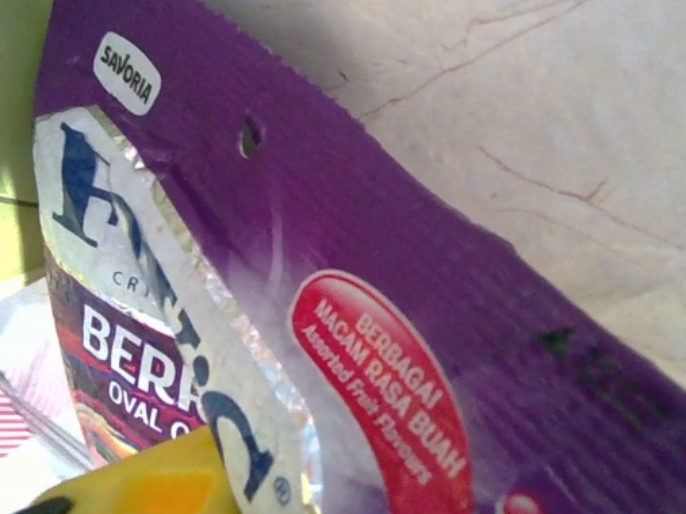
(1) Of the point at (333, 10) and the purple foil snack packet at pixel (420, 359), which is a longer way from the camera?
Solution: point at (333, 10)
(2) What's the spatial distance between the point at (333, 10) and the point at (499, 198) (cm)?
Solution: 3.7
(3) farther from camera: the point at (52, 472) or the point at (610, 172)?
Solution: point at (52, 472)
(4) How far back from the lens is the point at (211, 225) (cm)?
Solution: 6.8
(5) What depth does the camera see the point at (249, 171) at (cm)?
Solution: 6.6
